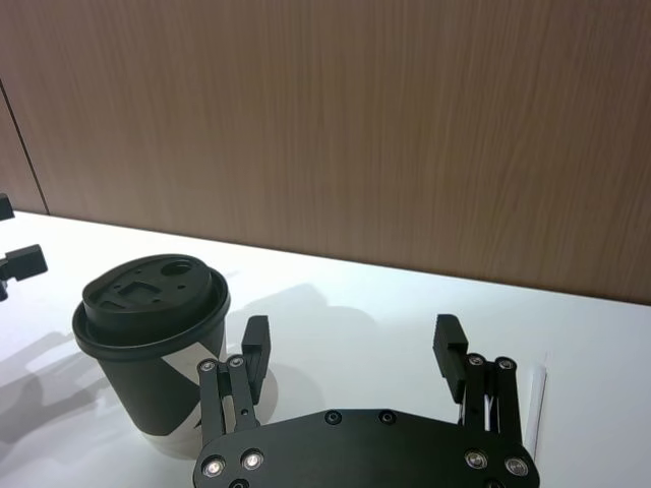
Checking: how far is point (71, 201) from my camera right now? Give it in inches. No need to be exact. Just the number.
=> 23
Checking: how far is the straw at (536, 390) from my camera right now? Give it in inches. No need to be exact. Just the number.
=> 12
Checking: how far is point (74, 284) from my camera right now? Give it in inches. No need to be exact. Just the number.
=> 17
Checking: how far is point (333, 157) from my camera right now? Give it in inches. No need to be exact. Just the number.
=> 16
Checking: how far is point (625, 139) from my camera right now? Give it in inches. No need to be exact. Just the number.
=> 13
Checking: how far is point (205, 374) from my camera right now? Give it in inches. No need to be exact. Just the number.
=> 6
